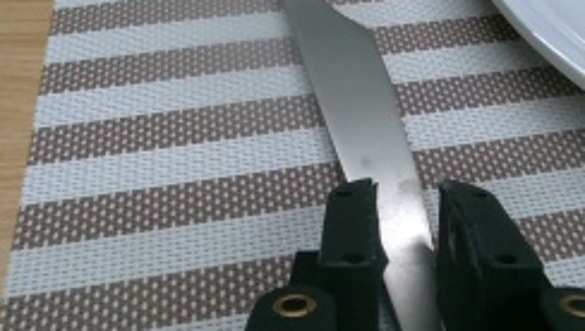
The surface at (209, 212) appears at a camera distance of 12.1 cm.
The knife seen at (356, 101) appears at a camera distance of 13.4 cm.
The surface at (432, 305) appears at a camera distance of 8.8 cm.
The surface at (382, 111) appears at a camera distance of 13.1 cm.
